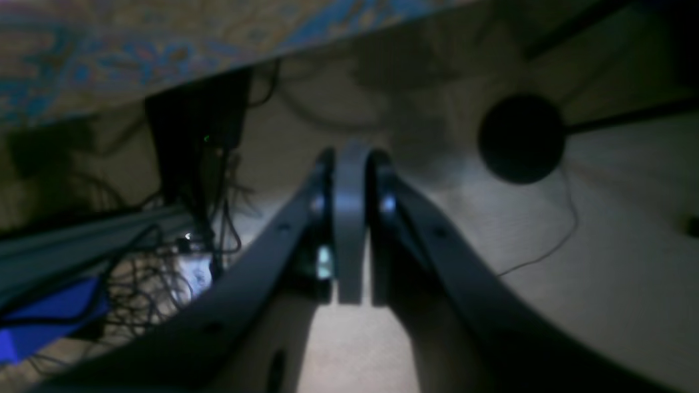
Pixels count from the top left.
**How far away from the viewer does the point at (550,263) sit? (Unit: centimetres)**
84.8

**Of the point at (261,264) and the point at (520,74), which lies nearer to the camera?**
point at (261,264)

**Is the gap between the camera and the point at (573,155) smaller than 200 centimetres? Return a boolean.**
true

